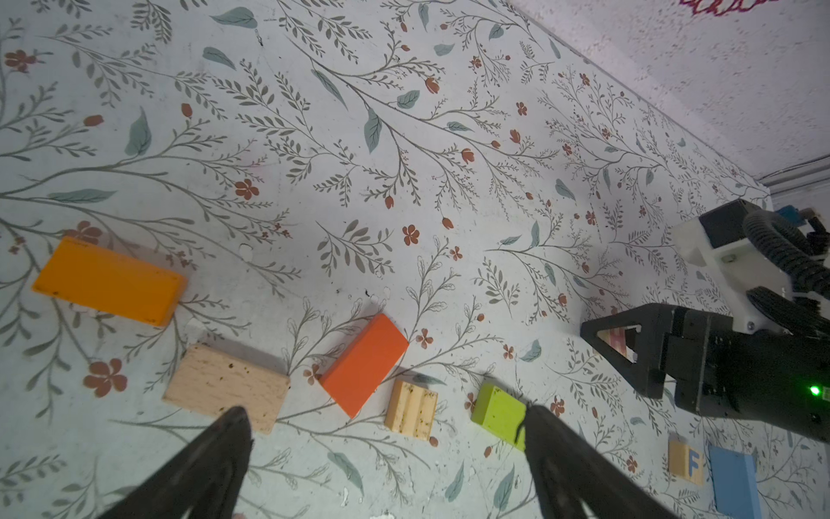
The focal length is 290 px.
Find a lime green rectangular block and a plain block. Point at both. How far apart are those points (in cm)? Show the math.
Lime green rectangular block: pixel (499, 411), depth ≈ 22.5 cm
Plain block: pixel (214, 382), depth ≈ 16.3 cm
Offset across the image ≈ 18.7 cm
Depth offset = 22.5 - 16.3 = 6.2 cm
Straight-line distance = sqrt(offset across the image^2 + depth offset^2) = sqrt(18.7^2 + 6.2^2) = 19.7 cm
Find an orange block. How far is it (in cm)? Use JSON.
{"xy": [102, 280], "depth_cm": 15.5}
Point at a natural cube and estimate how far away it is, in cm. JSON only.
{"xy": [684, 458], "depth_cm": 29.9}
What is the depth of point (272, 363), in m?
0.189
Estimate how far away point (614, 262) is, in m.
0.340
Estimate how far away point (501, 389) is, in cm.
24.8
